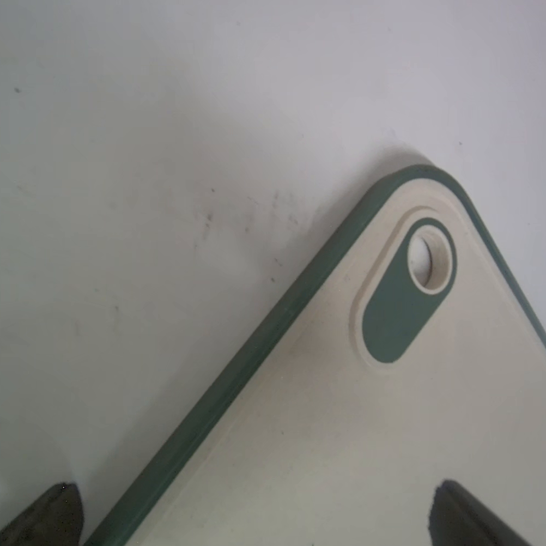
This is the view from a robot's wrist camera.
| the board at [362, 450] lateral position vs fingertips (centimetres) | right by 3.5 |
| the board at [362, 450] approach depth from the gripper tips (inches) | 1.0 |
